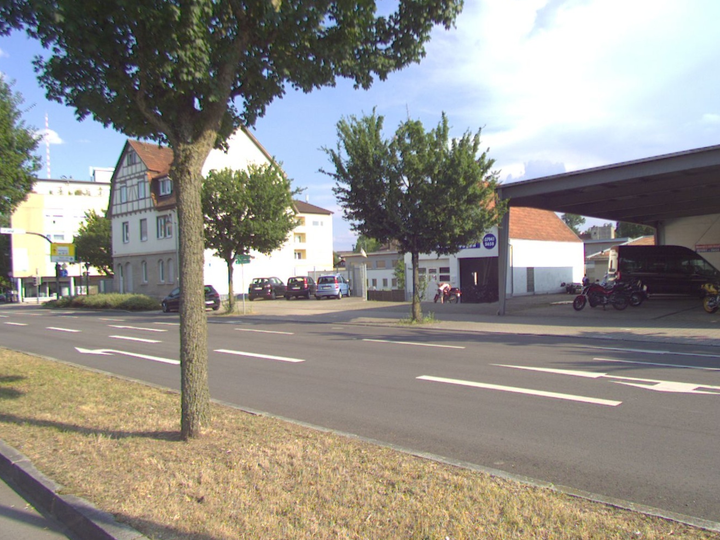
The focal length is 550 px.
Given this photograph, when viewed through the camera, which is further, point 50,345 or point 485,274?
point 485,274

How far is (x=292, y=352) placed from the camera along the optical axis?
1225 cm

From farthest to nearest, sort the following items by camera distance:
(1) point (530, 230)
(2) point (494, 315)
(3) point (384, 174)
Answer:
1. (1) point (530, 230)
2. (2) point (494, 315)
3. (3) point (384, 174)

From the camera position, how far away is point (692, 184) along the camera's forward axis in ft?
63.2

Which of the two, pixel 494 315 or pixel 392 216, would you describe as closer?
pixel 392 216

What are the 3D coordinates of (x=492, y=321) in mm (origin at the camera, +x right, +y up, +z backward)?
(4613, -1756, -18688)

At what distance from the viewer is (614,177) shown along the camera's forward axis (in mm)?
17433

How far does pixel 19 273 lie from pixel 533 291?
62.2 meters

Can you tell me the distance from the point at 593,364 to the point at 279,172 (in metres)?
20.9

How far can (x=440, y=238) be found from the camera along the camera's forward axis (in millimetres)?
18623

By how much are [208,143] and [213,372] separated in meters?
5.96

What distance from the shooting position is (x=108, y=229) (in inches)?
2020

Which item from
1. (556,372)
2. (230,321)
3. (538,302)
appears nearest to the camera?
(556,372)

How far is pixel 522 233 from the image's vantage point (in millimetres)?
33581

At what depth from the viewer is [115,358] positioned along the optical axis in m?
12.0

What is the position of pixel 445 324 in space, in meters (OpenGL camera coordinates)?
(2.93, -1.82, -18.54)

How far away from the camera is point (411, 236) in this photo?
62.0ft

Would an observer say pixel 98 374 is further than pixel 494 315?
No

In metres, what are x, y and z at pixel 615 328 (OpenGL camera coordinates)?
(7.29, -1.63, -15.09)

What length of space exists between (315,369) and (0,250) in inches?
3441

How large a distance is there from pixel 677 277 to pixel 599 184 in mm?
11287

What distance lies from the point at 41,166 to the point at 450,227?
11.3 m

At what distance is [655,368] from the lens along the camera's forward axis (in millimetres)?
8702
